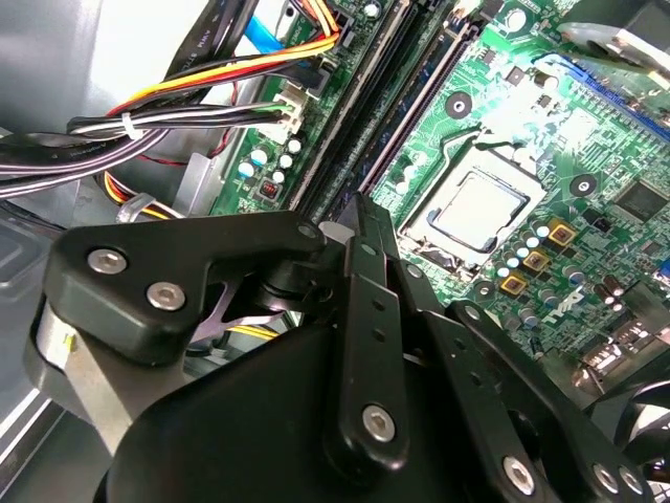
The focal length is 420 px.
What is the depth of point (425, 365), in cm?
9.2
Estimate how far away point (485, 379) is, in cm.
8.5
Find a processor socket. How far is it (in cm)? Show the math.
Position in the image: (483, 196)
Opposite edges: (433, 183), (507, 238)
Apparent span = √((507 - 433)² + (238 - 183)²) = 92 px
Real span ≈ 4.9 cm
Depth = focal length × real span / apparent span = 420 × 4.9 / 92 = 22.4 cm
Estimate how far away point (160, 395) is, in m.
0.07
